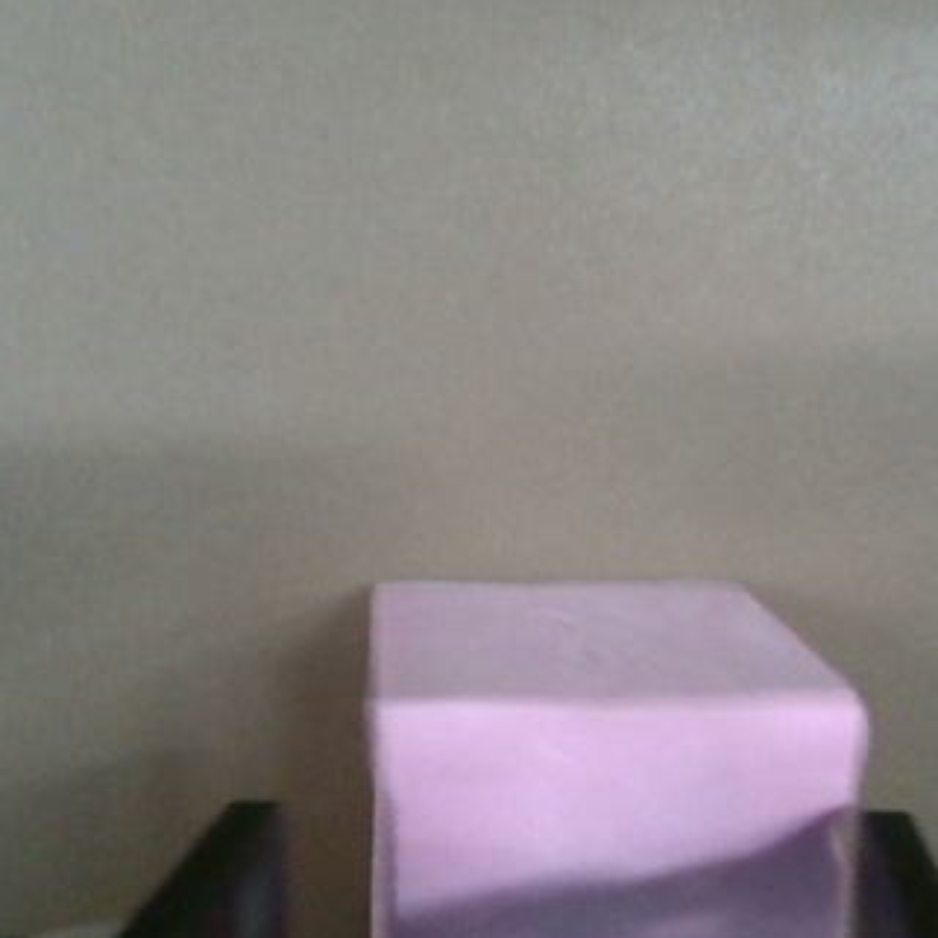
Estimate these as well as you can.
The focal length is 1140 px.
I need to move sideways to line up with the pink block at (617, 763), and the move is 0.7 cm right.
